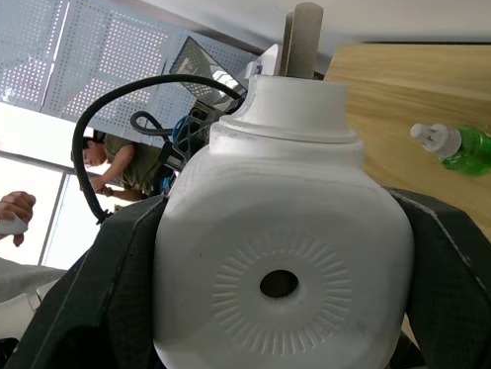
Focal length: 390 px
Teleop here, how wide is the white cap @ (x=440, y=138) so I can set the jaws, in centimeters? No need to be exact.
3 cm wide.
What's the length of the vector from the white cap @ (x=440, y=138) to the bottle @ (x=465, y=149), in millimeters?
Approximately 30 mm.
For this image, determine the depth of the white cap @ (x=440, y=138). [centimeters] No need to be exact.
Roughly 34 cm from the viewpoint.
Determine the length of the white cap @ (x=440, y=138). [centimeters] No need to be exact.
I'd put the white cap @ (x=440, y=138) at 5 cm.
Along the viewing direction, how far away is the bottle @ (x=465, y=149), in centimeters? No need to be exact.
35 cm from the camera.
